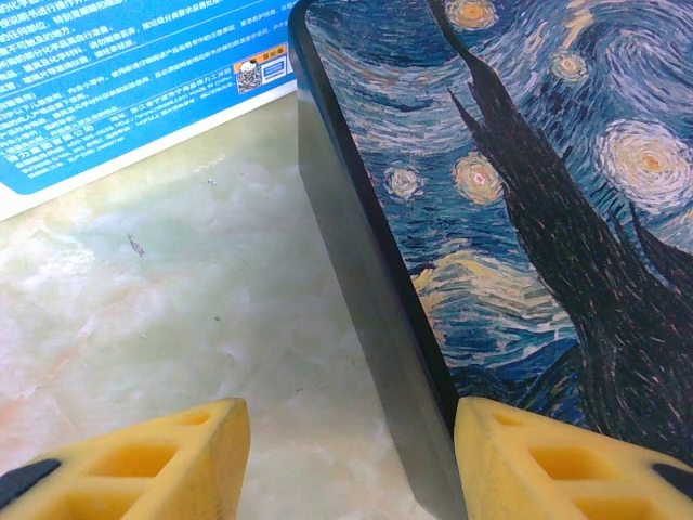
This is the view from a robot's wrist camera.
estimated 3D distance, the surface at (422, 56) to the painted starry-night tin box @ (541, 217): 6.1 centimeters
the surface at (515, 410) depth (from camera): 8.2 centimeters
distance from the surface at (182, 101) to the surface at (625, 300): 17.4 centimeters
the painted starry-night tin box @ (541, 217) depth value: 11.5 centimeters
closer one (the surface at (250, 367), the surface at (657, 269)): the surface at (657, 269)
